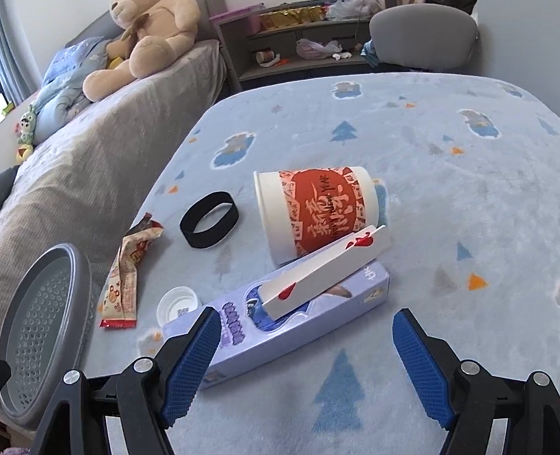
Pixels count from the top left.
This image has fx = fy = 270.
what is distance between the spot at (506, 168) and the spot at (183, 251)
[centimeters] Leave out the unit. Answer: 35.7
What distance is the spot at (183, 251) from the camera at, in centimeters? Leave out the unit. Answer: 25.6
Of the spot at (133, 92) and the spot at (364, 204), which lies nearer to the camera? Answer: spot at (364, 204)
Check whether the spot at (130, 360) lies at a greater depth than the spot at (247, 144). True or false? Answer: false
